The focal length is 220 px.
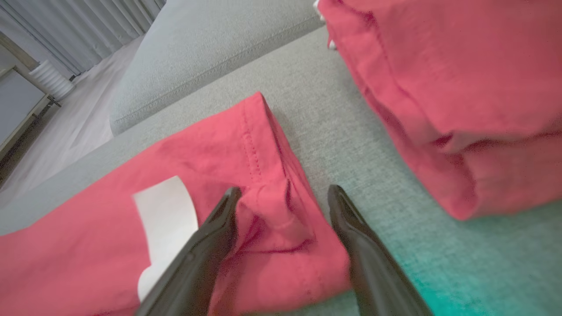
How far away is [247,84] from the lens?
0.656ft

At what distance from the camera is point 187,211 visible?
0.103m

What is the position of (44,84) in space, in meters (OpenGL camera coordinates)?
(-2.531, 0.977, -2.163)

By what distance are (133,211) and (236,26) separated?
0.389m

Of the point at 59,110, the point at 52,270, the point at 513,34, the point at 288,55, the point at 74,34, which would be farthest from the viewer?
the point at 74,34

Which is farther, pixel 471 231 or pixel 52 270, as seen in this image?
pixel 52 270

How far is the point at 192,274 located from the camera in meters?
0.064

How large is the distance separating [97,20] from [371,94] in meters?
3.861

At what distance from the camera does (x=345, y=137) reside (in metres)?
0.116

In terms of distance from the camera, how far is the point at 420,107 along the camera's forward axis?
0.230 feet

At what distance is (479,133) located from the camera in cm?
5.8

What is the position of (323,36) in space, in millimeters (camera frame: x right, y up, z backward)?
(42, 140, -215)

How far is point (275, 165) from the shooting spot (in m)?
0.104

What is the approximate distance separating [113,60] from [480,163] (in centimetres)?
344.3

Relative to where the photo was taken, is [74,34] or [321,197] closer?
[321,197]

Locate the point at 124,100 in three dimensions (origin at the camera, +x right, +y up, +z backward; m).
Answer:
(-0.302, 0.144, -0.408)

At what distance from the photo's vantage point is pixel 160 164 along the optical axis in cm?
12.5

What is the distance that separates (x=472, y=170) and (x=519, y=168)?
0.50 inches

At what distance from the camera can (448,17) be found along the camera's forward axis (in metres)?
0.077

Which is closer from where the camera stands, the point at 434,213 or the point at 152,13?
the point at 434,213

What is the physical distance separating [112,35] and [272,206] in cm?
385.1

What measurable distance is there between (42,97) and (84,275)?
10.099ft

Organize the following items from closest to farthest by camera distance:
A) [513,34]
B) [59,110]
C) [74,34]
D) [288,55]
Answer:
[513,34]
[288,55]
[59,110]
[74,34]
